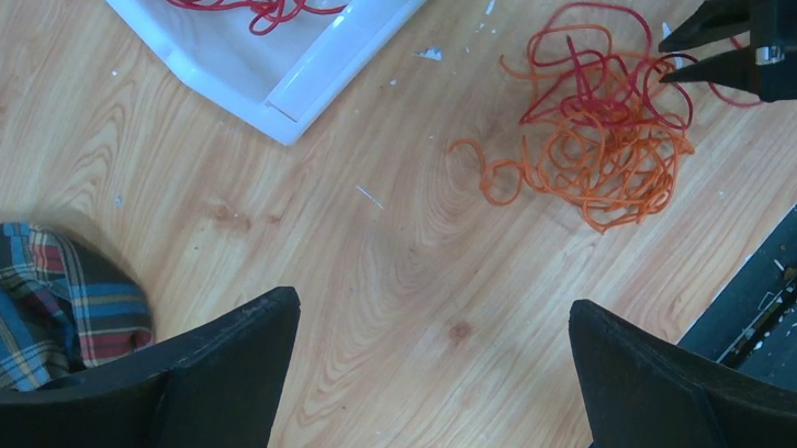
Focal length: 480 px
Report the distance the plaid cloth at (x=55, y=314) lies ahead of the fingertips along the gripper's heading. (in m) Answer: 0.077 meters
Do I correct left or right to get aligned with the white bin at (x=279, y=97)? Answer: left
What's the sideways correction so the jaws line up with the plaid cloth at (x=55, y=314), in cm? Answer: left 25.0 centimeters
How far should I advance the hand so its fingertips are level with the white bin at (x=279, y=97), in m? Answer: 0.138 meters
